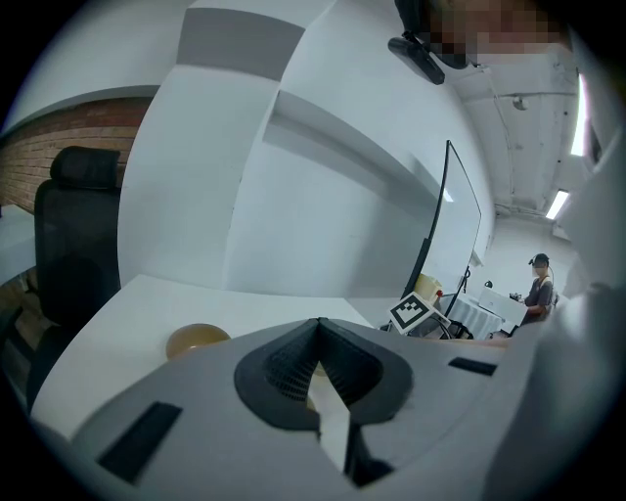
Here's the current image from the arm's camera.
* **the spot at pixel column 314, row 266 or the spot at pixel column 185, row 237 nearer camera:** spot at pixel column 185, row 237
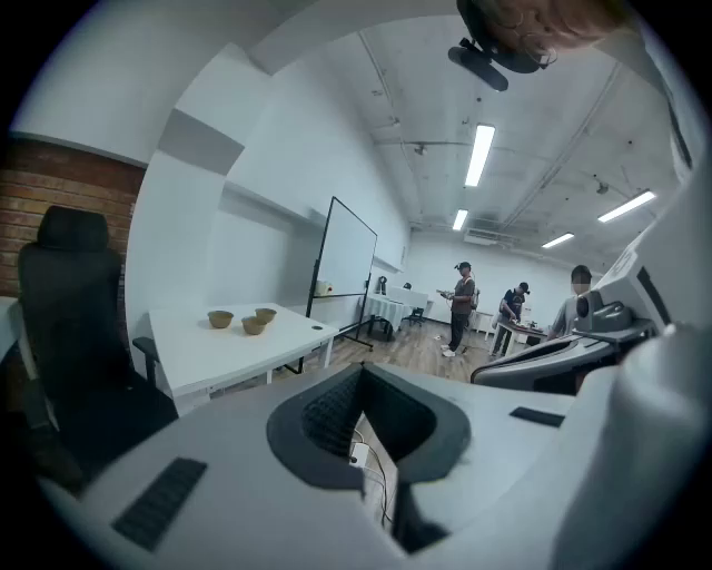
* **the spot at pixel column 309, row 141 or the spot at pixel column 465, row 352 nearer camera:** spot at pixel column 309, row 141
